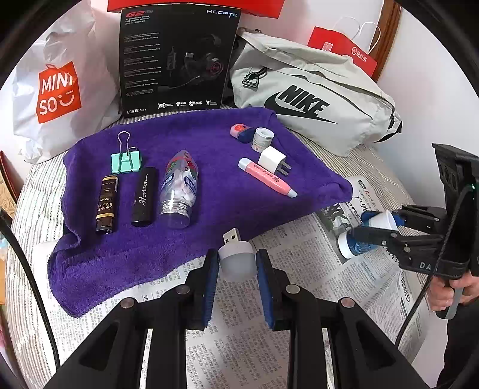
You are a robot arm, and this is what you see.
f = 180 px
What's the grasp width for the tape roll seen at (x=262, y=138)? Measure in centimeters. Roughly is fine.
3 cm

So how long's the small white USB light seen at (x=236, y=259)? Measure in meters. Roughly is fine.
0.04 m

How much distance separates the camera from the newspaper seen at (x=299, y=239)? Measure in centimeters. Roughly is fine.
21 cm

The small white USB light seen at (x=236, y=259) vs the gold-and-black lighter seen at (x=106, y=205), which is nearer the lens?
the small white USB light

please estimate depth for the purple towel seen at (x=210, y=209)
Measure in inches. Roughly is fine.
8 in

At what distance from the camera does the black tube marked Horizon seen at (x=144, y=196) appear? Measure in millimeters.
181 mm

